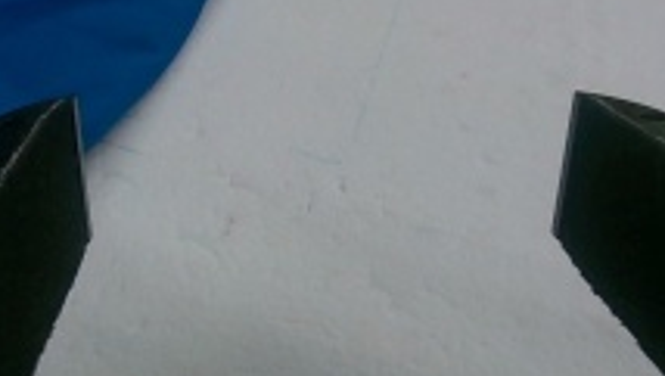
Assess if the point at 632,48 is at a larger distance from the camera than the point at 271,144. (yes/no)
yes
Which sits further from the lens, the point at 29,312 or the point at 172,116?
the point at 172,116
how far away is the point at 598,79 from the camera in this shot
about 0.202 meters
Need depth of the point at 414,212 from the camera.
about 0.167 meters
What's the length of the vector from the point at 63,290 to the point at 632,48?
about 0.184 meters
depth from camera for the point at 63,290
about 0.092 meters
